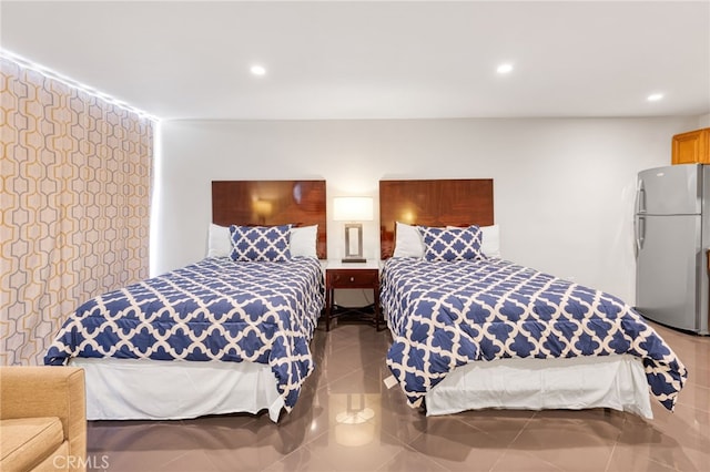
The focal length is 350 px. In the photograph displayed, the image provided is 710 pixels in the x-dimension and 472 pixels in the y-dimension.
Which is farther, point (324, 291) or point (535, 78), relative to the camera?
point (324, 291)

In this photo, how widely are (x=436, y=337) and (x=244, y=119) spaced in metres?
3.26

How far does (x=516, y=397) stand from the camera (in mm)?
2029

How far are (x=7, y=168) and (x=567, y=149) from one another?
5087 millimetres

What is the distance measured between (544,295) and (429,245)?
152cm

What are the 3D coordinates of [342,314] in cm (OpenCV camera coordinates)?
(-14, 85, 383)

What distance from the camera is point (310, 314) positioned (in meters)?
2.86

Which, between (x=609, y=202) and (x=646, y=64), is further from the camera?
(x=609, y=202)

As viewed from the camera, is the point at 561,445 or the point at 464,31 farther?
the point at 464,31

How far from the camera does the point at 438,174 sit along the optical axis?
405 cm

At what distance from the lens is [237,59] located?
97.8 inches

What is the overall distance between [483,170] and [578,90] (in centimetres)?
118

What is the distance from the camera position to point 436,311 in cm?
198

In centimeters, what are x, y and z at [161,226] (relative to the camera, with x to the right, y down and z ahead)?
(-223, -11, 407)

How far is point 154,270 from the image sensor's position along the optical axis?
4.07m

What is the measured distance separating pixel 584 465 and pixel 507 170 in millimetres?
3117

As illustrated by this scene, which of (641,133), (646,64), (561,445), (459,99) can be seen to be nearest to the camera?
(561,445)

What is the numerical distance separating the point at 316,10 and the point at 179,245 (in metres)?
3.13

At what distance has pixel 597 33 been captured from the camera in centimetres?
217

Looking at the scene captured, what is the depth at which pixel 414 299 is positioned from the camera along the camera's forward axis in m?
2.15

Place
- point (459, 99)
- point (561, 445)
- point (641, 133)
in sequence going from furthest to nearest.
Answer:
point (641, 133) > point (459, 99) > point (561, 445)

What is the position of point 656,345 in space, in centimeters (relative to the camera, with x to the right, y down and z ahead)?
(162, 59, 189)

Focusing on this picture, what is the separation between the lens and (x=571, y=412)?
6.66ft
